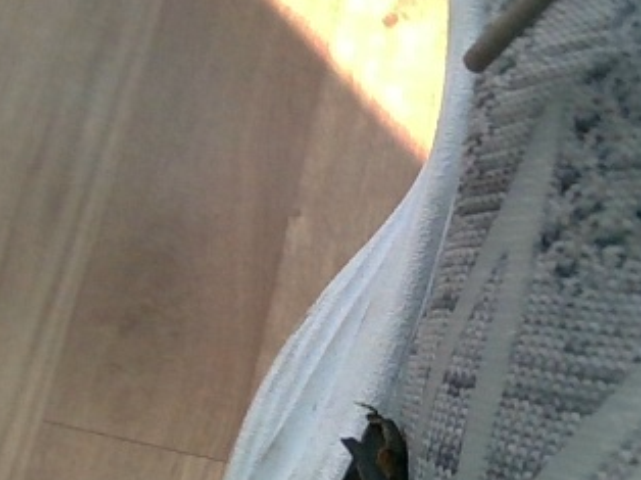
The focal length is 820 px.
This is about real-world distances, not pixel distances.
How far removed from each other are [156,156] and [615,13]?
0.414 m

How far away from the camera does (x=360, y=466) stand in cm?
8.0

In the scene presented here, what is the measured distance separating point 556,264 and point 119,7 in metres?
0.479

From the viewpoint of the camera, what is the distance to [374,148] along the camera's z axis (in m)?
0.476

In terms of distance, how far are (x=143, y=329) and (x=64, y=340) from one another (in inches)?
1.69

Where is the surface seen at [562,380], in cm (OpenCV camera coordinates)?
(2.0, 1.2, 6.8)

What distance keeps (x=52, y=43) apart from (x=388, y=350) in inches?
17.57

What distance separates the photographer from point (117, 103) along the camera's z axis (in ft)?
1.580

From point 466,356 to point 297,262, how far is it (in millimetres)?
372

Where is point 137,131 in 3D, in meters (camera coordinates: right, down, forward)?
(-0.105, -0.062, 0.476)

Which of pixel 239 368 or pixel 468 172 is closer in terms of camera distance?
pixel 468 172

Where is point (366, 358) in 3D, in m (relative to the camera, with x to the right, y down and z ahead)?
(0.006, 0.016, 0.108)

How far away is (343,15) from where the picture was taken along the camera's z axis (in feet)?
1.668

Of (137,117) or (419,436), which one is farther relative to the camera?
(137,117)

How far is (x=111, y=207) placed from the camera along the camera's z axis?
46.0 cm

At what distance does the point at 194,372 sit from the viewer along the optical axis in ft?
1.425

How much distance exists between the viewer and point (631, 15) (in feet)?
0.243

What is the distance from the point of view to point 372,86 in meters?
0.491

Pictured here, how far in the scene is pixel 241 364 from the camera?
43.6 centimetres

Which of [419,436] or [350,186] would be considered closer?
[419,436]

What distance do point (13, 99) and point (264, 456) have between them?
41.8cm
